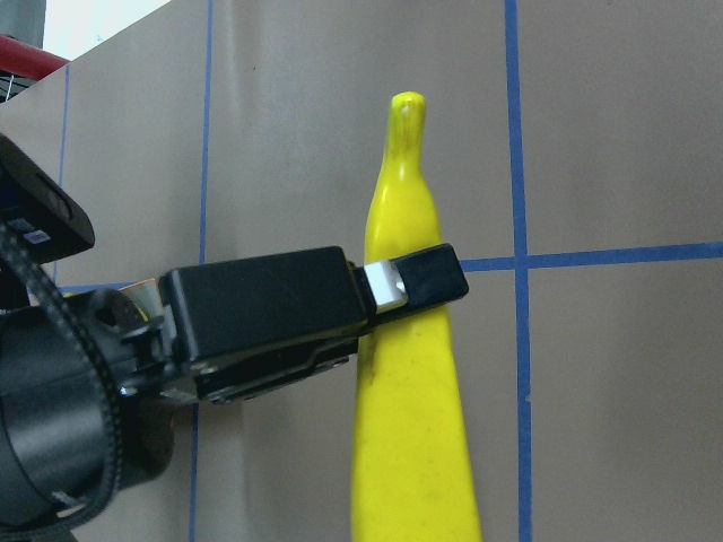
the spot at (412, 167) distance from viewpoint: 197 millimetres
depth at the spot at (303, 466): 522 millimetres
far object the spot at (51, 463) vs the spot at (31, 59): The spot at (31, 59)
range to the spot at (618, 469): 353 millimetres
